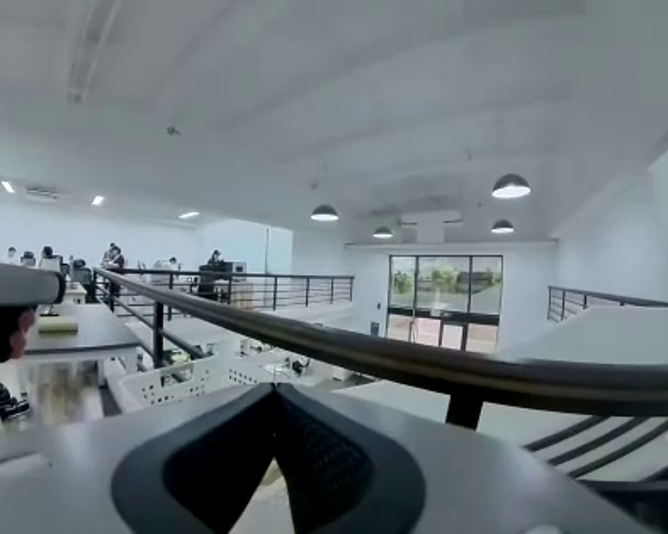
farthest of point [361, 145] and the basket at [191, 378] ... point [361, 145]
point [369, 123] range from camera (metres) ... 3.85
lens-to-point [262, 48] distance (metres) ... 2.27
